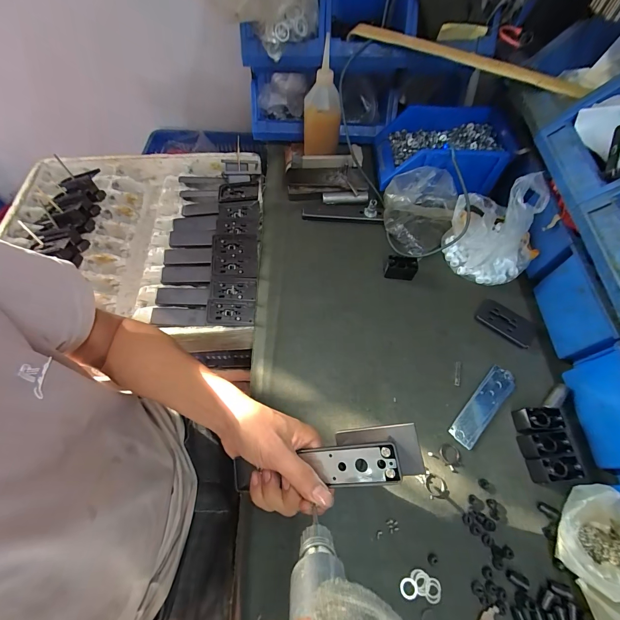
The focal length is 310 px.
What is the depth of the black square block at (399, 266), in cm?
54.4
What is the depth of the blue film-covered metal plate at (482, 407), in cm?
45.0
